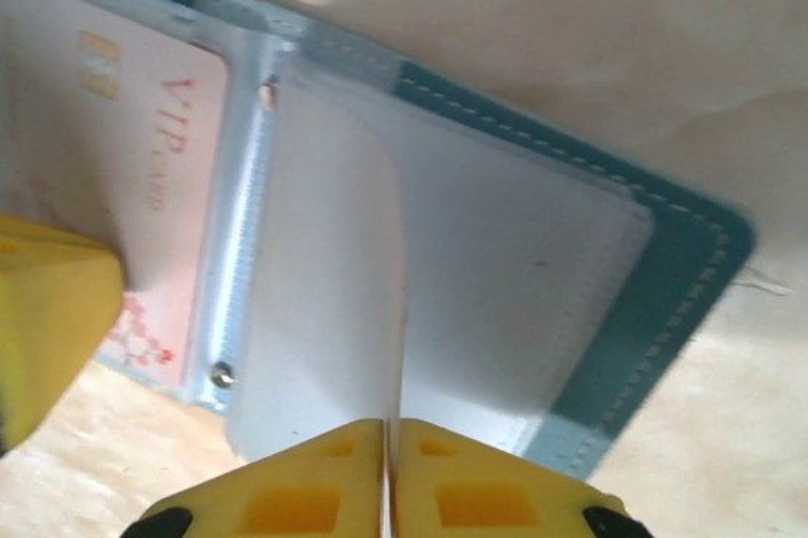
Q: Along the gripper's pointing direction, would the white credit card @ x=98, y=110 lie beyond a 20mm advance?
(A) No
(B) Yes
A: B
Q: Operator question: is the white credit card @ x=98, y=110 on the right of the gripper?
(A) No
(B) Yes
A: A
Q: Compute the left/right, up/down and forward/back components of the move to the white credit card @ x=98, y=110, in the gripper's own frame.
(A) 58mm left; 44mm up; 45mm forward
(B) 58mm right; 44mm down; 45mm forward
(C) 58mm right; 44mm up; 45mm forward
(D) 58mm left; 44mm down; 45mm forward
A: A
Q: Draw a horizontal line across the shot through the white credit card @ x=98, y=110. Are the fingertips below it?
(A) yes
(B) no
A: A
